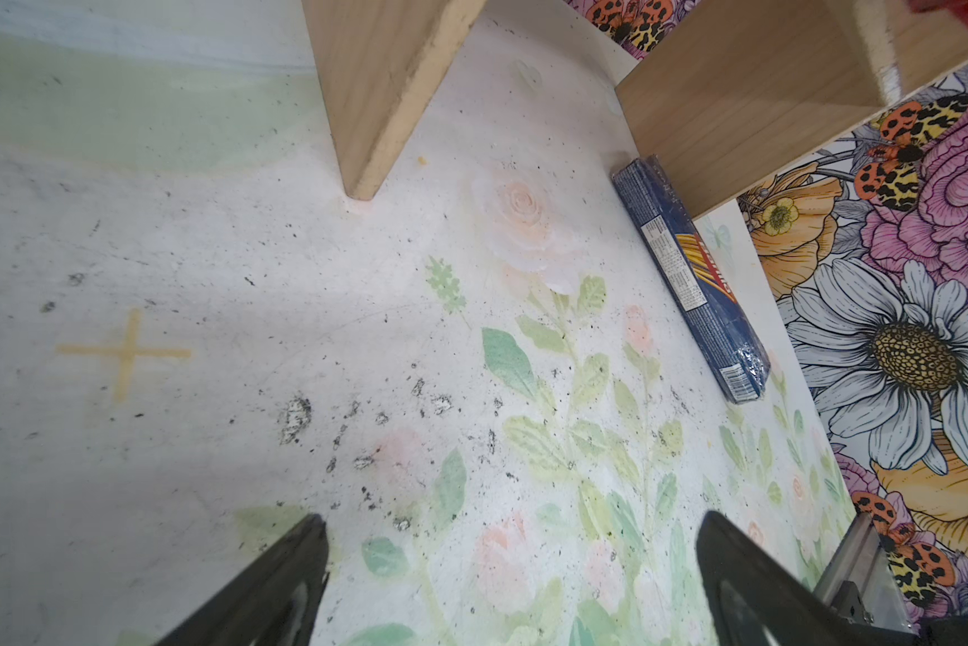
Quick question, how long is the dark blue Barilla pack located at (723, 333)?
0.265 m
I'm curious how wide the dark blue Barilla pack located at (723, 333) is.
0.051 m
